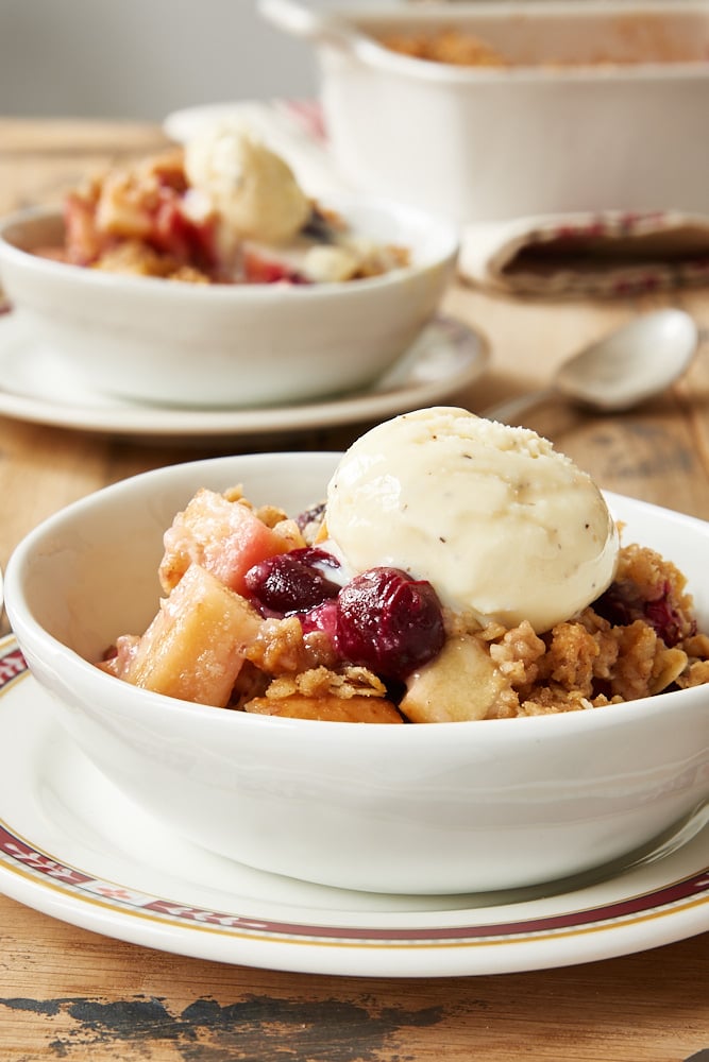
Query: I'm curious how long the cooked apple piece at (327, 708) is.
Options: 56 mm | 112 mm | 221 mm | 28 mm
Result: 28 mm
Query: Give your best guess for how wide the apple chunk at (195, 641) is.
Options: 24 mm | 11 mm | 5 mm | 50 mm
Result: 24 mm
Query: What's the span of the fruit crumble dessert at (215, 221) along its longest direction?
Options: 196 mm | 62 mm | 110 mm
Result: 110 mm
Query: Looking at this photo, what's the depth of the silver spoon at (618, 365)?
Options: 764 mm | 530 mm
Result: 764 mm
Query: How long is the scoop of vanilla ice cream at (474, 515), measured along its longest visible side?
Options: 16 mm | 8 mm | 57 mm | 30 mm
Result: 57 mm
